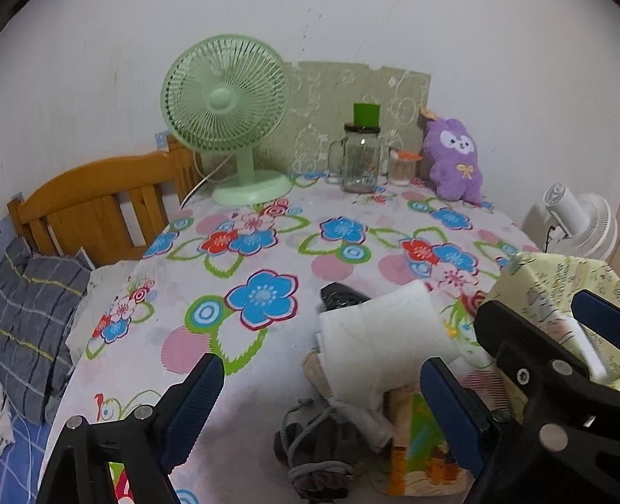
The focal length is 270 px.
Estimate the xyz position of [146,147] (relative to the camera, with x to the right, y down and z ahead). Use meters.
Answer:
(-0.435, -0.291, 0.594)

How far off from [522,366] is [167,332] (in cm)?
29.8

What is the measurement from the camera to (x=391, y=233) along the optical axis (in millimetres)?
411

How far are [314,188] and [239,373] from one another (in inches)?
17.21

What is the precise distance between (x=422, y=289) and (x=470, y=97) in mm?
640

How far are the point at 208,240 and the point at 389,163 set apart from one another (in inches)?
17.12

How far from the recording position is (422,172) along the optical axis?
63.1cm

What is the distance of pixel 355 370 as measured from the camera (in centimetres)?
16.4

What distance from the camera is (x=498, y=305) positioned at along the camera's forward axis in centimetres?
7.9

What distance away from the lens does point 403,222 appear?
442mm

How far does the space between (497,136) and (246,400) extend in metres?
0.823

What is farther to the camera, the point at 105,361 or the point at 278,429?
the point at 105,361

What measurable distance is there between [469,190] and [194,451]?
0.645 metres

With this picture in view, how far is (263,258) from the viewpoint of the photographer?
361 mm

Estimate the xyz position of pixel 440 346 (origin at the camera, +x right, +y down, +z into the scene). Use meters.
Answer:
(0.086, 0.061, 0.157)

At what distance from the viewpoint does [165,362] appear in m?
0.223

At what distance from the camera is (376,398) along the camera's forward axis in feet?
0.510

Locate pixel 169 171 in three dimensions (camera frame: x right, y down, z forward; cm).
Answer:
(-35.4, -21.2, 60.3)

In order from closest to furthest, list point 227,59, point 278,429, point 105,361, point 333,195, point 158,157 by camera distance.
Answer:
point 278,429, point 105,361, point 227,59, point 333,195, point 158,157

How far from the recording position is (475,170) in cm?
51.5

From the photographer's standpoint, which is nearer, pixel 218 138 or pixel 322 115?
pixel 218 138

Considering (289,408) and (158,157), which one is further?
(158,157)

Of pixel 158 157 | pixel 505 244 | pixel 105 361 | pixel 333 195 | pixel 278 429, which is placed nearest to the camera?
pixel 278 429
